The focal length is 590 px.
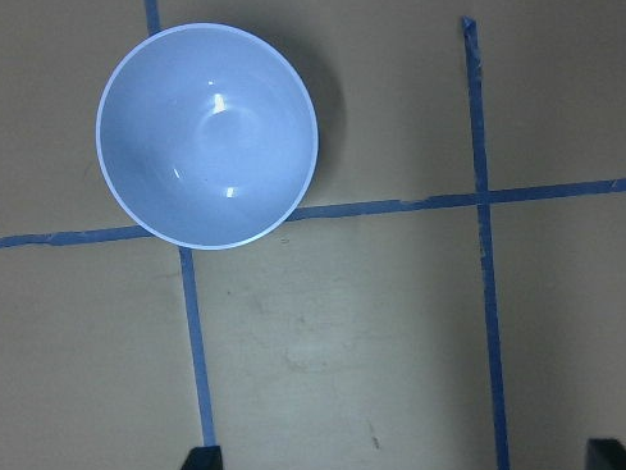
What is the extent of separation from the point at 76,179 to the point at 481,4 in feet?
1.126

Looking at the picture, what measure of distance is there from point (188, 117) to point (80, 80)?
9.4 cm

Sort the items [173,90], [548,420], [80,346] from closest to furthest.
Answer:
[173,90] → [548,420] → [80,346]

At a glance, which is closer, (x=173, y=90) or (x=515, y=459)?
(x=173, y=90)

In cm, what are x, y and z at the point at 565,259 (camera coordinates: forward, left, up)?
(45.5, -19.8, -1.9)

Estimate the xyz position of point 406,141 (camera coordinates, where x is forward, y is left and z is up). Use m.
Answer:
(0.458, -0.073, 0.073)

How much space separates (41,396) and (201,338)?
0.476 feet

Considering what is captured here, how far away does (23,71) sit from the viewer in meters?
0.481

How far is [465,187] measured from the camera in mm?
457

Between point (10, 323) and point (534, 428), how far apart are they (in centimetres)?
43.8

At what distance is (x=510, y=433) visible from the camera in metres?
0.474

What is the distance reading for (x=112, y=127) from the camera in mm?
419

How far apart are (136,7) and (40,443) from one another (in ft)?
1.201

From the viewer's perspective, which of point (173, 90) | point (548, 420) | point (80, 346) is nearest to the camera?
point (173, 90)

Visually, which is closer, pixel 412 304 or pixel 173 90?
pixel 173 90

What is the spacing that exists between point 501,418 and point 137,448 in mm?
303

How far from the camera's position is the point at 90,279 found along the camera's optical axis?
0.494 meters

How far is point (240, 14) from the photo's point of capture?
0.460m

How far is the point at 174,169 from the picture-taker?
1.522 ft

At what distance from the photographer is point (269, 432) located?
0.494m

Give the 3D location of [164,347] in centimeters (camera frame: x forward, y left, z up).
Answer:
(49.5, 12.1, -9.2)

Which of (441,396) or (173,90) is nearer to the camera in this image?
(173,90)

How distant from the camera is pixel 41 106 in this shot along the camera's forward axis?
482mm
